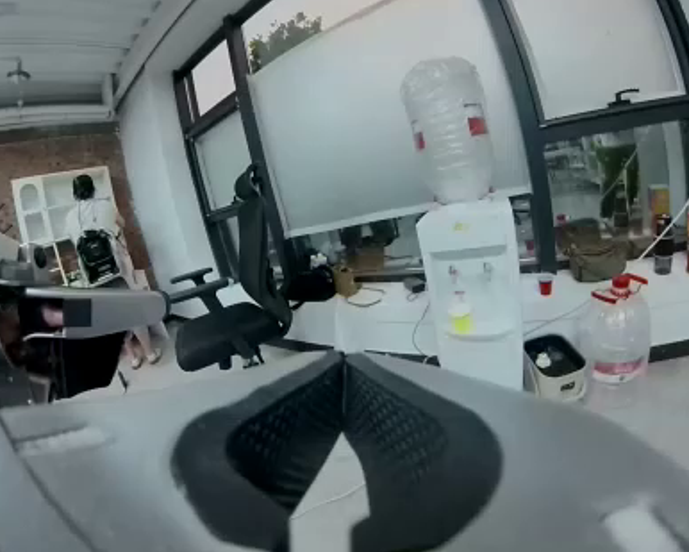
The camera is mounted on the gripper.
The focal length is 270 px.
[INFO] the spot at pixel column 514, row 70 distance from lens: 88.3 cm
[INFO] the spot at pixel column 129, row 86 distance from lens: 198.9 cm
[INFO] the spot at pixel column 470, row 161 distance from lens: 73.6 cm
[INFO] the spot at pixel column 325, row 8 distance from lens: 118.8 cm
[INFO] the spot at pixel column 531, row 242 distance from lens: 126.0 cm
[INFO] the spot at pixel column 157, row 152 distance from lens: 203.2 cm
